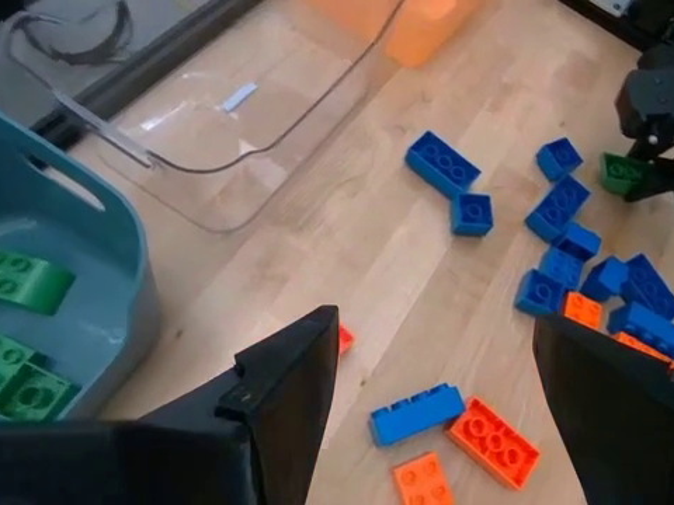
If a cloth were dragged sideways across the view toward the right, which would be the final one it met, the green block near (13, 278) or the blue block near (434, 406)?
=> the blue block
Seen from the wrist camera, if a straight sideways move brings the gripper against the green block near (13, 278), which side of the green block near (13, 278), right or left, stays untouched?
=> left
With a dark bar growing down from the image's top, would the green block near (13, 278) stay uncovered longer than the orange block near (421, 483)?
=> no
